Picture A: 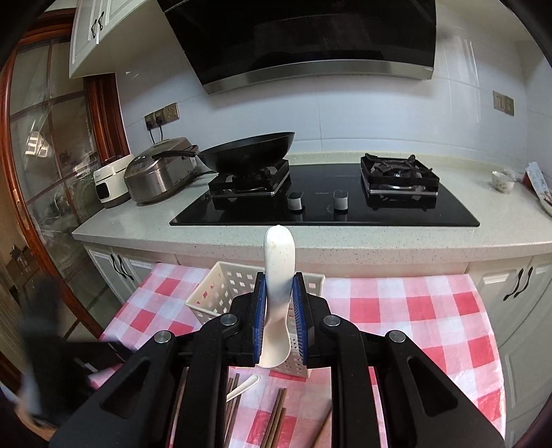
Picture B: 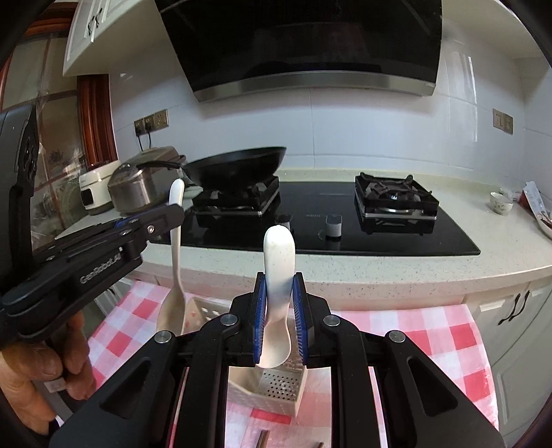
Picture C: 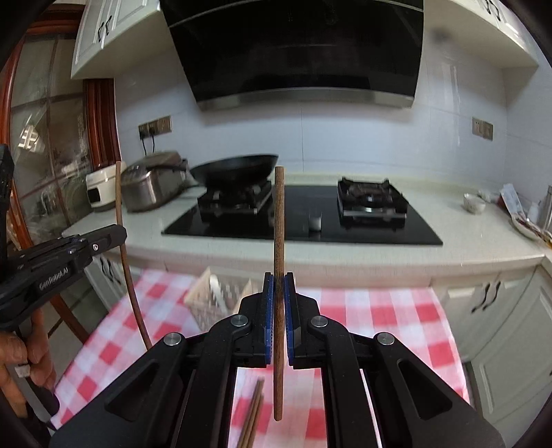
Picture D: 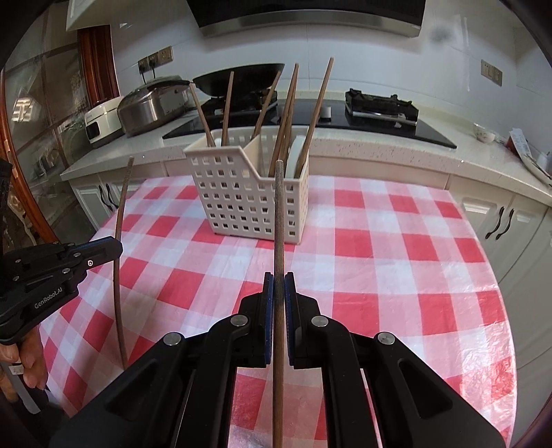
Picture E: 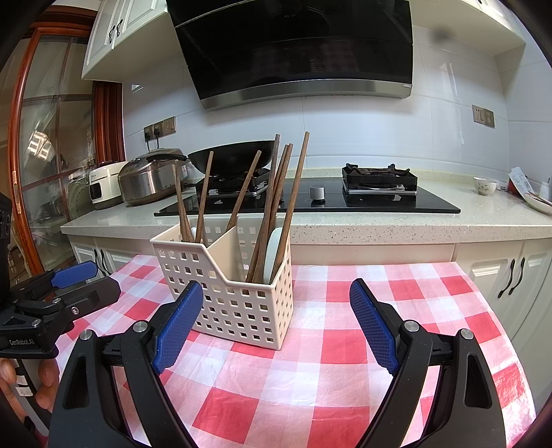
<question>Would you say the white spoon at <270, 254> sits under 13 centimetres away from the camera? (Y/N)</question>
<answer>N</answer>
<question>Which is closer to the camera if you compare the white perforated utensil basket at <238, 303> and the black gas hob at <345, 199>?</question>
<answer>the white perforated utensil basket</answer>
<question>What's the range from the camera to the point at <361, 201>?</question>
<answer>46.9 centimetres</answer>
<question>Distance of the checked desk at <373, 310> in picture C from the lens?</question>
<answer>40.0 centimetres</answer>
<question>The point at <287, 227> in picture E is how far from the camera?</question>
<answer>22.8 centimetres</answer>
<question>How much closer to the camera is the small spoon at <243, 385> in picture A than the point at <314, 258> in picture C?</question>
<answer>18.4 centimetres</answer>
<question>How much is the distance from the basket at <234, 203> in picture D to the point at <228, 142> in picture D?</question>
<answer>9.9 centimetres</answer>
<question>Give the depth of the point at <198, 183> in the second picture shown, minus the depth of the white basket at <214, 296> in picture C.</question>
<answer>21.0 centimetres</answer>
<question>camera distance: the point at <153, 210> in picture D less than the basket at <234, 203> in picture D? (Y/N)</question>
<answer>N</answer>
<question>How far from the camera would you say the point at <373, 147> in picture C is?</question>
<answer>82.3 centimetres</answer>
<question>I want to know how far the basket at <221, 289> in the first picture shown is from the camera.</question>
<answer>28.6 centimetres</answer>
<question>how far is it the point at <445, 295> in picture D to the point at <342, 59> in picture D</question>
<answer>92.6 centimetres</answer>
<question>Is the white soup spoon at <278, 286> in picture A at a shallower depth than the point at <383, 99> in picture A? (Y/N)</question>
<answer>Y</answer>
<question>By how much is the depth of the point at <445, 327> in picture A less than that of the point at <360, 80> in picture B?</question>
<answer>29.4 centimetres</answer>
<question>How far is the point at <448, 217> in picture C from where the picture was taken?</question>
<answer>55.3 centimetres</answer>
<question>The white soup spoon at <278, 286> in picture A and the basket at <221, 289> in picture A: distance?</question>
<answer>19.8 centimetres</answer>
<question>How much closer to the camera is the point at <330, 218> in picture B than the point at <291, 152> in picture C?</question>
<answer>48.9 centimetres</answer>
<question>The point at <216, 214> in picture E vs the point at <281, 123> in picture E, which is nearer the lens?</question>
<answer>the point at <216, 214> in picture E</answer>
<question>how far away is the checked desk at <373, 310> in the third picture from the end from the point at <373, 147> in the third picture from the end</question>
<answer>71.5 centimetres</answer>
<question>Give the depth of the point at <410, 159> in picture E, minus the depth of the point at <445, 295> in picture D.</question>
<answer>57.9 centimetres</answer>
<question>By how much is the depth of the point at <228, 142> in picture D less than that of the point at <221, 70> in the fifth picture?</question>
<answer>37.0 centimetres</answer>
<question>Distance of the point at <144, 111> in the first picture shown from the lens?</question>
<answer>90.8 centimetres</answer>
